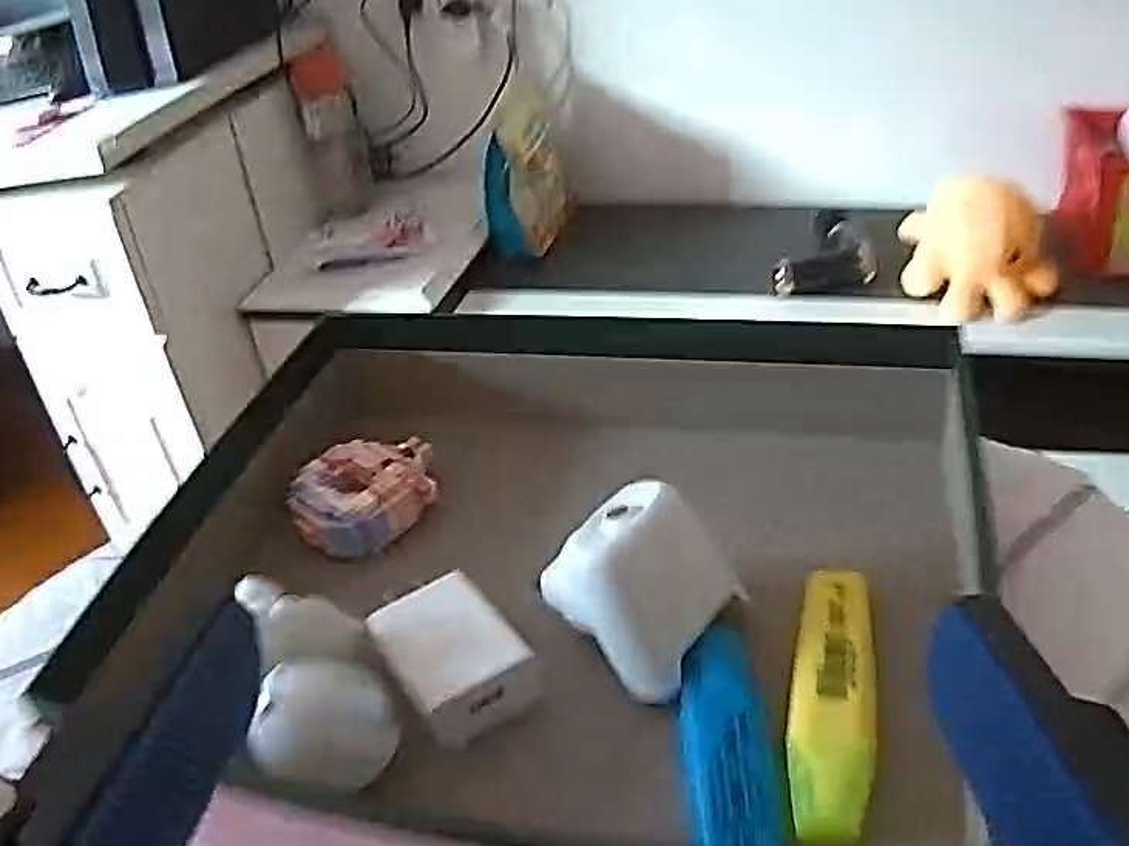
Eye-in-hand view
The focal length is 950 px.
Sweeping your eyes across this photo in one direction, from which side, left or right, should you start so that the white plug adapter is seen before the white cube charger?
right
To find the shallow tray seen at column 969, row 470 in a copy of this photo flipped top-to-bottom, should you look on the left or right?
right
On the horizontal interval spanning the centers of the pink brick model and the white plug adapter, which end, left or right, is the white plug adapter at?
right
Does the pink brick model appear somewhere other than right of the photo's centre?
yes
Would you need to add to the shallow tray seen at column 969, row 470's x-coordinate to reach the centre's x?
no
